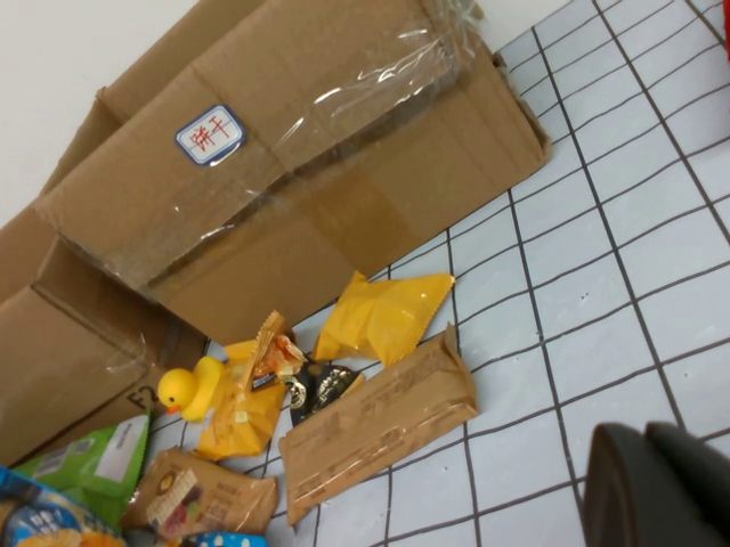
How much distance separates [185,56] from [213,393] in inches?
10.76

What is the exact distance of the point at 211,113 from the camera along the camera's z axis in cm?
40.1

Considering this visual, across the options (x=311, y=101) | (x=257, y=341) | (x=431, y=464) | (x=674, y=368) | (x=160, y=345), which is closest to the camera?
(x=674, y=368)

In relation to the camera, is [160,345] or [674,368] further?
[160,345]

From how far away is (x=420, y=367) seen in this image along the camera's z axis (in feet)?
1.25

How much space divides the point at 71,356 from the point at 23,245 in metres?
0.23

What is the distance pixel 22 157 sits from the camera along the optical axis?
0.67m

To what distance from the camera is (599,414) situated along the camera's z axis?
31.7cm

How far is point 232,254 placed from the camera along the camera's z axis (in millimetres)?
471

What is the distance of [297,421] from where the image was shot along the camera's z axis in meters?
0.43

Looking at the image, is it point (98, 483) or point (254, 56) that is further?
point (98, 483)

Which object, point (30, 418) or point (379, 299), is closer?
point (379, 299)

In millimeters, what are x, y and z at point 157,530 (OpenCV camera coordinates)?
(-128, 152, 437)

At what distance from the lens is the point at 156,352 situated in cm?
52.5

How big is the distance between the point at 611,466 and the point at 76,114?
64.4 cm

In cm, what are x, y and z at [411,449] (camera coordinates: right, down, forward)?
(2.6, 8.6, 36.7)

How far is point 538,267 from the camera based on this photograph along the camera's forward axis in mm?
403

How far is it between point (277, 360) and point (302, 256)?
0.07m

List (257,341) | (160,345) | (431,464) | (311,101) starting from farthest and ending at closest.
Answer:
1. (160,345)
2. (257,341)
3. (311,101)
4. (431,464)

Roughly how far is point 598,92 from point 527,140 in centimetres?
7.6

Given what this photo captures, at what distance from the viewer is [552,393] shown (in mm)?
340

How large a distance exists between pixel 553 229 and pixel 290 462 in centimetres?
20.8

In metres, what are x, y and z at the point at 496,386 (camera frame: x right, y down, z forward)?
(0.071, 0.052, 0.364)
